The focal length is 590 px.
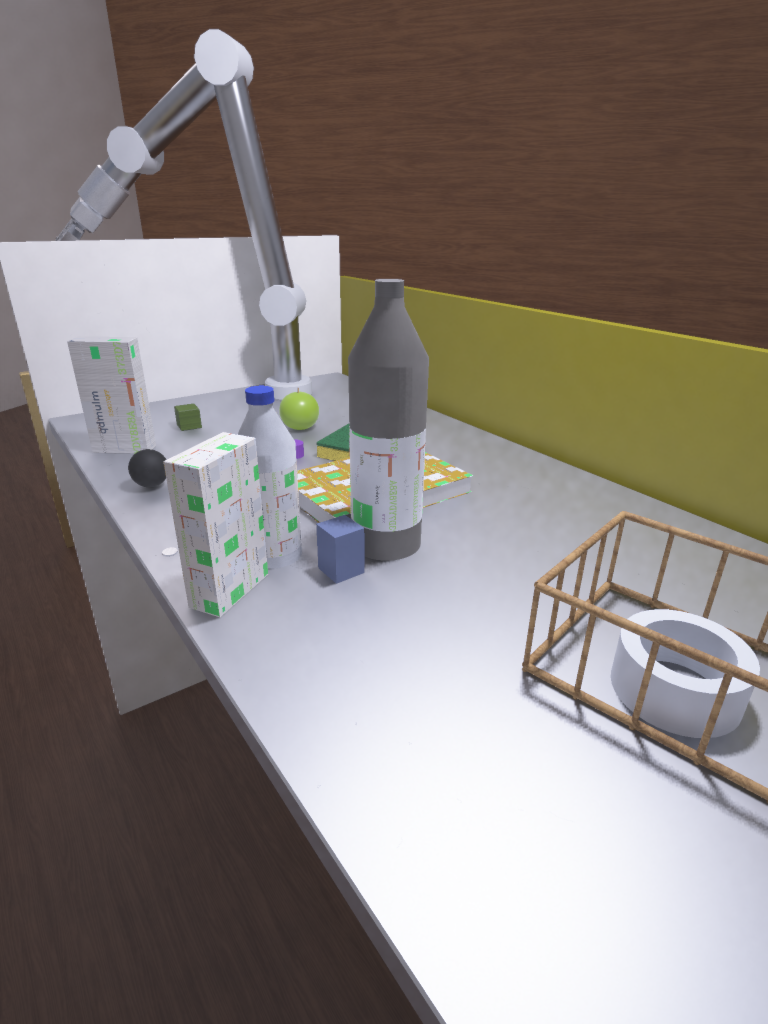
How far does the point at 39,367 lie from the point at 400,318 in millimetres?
848

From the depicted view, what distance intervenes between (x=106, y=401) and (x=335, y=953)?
1.028 meters

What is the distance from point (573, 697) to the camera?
1.698 ft

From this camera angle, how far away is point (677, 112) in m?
2.985

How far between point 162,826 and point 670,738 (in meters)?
1.156

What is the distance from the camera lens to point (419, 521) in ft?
2.359

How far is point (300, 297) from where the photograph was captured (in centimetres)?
123.5

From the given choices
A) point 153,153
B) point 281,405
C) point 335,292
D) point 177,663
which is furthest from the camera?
point 177,663

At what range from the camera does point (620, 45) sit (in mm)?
2961

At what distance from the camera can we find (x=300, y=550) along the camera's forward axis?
28.29 inches

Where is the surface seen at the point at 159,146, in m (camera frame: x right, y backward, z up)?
(-0.440, -1.165, 0.716)

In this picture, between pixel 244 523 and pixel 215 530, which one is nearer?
pixel 215 530

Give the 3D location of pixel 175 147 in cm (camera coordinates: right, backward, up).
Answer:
(-143.2, -408.5, 250.4)

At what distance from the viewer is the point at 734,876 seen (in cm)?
38.1

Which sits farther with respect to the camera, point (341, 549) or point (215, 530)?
point (341, 549)

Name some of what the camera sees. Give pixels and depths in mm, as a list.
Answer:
- box (218,520): 578 mm
- ball (147,468): 857 mm

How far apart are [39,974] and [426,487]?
106.1cm

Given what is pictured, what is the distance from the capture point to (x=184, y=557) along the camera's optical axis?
0.595 metres
